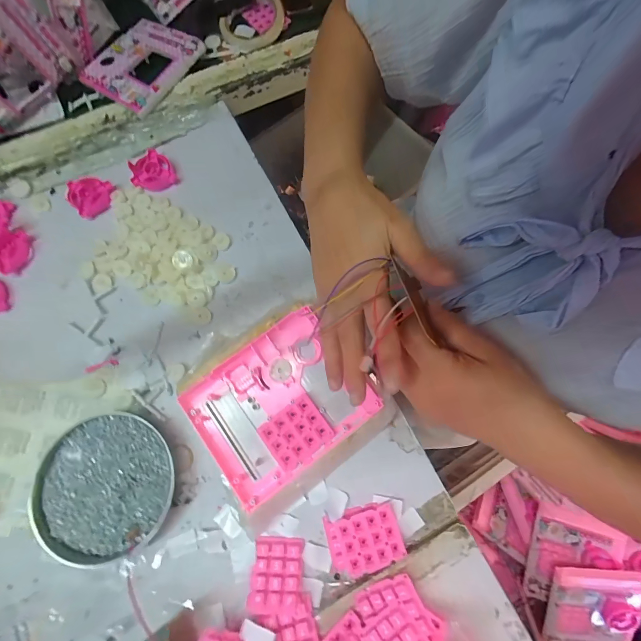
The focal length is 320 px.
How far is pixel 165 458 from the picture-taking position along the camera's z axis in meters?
0.336

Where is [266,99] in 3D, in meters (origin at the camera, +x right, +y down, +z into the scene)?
(-0.083, -0.338, 0.487)

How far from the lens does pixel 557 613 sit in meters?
0.527

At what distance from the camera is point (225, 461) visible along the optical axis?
314 millimetres

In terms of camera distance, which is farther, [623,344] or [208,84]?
[208,84]

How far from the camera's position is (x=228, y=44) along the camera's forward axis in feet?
1.554

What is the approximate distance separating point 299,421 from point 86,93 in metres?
0.534

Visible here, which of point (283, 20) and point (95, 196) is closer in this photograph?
point (95, 196)

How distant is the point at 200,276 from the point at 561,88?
1.175 feet

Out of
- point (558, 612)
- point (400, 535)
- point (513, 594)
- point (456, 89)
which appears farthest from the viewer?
point (513, 594)

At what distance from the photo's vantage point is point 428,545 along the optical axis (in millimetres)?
316

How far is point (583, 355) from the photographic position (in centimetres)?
21.5

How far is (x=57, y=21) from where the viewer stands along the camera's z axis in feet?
1.315

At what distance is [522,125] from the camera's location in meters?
0.192

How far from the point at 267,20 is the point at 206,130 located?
0.211 metres

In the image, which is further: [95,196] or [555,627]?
[555,627]

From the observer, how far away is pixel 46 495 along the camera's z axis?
1.044 ft

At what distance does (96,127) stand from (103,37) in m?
0.153

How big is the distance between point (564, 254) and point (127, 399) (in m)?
0.416

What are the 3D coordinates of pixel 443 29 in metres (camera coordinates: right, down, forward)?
(0.080, -0.189, 0.206)

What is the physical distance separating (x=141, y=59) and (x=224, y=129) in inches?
5.66

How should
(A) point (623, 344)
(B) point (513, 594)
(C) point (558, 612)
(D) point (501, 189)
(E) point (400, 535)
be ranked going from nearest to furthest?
(A) point (623, 344) < (D) point (501, 189) < (E) point (400, 535) < (C) point (558, 612) < (B) point (513, 594)

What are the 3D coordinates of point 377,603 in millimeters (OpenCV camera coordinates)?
(53, 262, 295)
